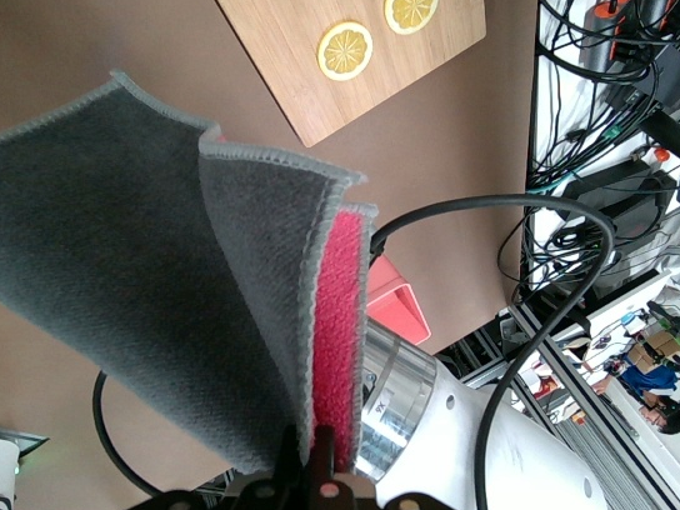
[request] depth from camera for the surface at <536, 446>
(1) 0.479 m
(2) 0.247 m
(3) 0.128 m
(4) 0.929 m
[reply] 2
[request] What depth would a depth sensor at the camera report for the surface at <249, 408>?
(1) 0.121 m
(2) 0.177 m
[reply] 2
[request] camera to the surface at <40, 270> longer than camera to the surface at <529, 71>?
(1) Yes
(2) No
[reply] 2
[request] Relative to the camera, is the surface at <128, 31> farther off than the surface at <509, 95>?
(1) Yes
(2) No
[reply] 2
[request] Checking: how far is the surface at <548, 254> from my camera right now?
(1) 0.594 m
(2) 2.172 m
(3) 4.153 m
(4) 1.136 m
[reply] 4
[request] How far apart, point to point, are the surface at <40, 270> and the surface at <509, 95>?
(1) 0.630 m
(2) 0.354 m
[reply] 1
